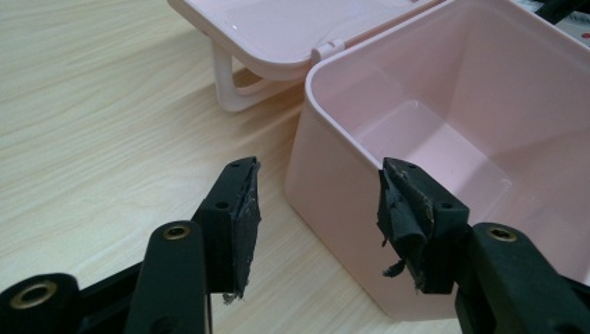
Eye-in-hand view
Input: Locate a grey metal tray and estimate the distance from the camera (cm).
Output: no grey metal tray in this image
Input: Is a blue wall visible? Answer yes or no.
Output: no
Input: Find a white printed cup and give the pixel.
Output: not visible
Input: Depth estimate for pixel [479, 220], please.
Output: 27.7 centimetres
